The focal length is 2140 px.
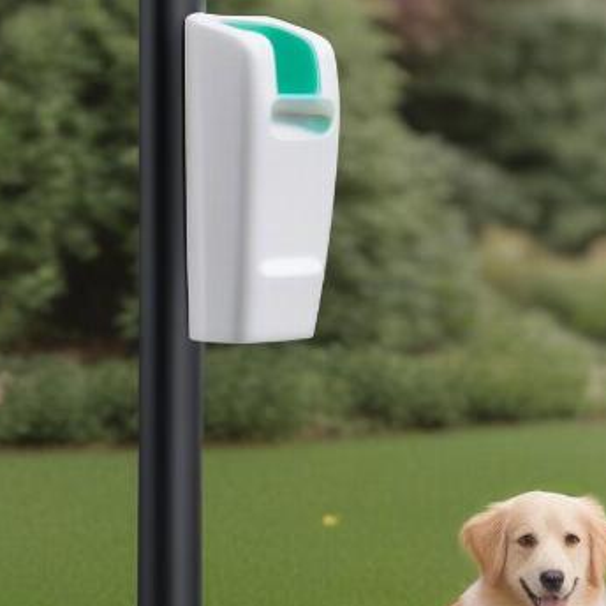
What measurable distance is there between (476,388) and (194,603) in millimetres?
7323

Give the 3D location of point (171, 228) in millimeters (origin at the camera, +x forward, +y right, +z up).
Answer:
(4020, -247, 141)

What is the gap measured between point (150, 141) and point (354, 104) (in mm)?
7622

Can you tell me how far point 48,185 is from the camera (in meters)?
11.1

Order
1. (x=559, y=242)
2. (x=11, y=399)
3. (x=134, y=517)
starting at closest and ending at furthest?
1. (x=134, y=517)
2. (x=11, y=399)
3. (x=559, y=242)

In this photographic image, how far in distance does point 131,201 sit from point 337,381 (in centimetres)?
146

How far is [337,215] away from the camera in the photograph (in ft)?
37.5

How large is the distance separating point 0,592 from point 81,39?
497 centimetres

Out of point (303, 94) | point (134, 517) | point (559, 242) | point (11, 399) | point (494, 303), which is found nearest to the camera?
point (303, 94)

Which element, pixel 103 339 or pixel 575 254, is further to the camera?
pixel 575 254

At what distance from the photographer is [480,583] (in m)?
4.53

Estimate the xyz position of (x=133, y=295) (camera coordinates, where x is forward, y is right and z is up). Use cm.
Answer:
(1148, -91, 4)

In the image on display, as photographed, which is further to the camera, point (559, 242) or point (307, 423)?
point (559, 242)

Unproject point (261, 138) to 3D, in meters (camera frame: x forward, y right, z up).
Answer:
(3.84, -0.07, 0.30)

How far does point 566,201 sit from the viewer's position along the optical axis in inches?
718

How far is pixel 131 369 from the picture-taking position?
10.6 metres

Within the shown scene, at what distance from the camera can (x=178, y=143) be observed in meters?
4.01

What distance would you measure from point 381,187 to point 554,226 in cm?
678

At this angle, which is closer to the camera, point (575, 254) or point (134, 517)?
point (134, 517)

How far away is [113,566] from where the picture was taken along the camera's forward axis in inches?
293

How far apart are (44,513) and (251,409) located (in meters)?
2.14

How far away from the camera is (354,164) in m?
11.4

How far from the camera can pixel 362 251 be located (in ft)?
38.0
